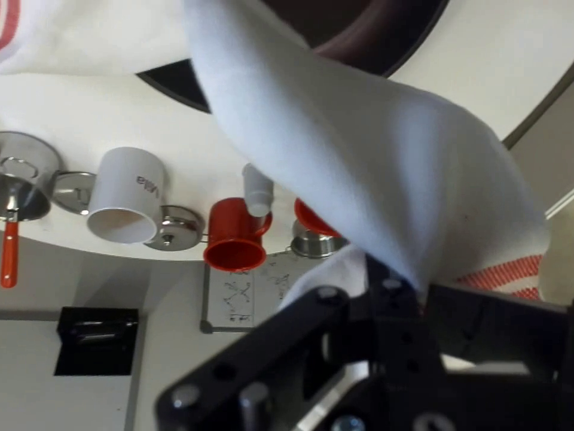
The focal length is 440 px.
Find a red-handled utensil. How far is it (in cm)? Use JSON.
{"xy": [9, 268], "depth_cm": 55.6}
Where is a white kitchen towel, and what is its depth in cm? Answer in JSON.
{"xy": [301, 133], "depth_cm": 14.0}
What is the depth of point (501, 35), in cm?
47.3
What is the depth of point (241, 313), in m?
1.592
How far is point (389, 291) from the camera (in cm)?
12.5
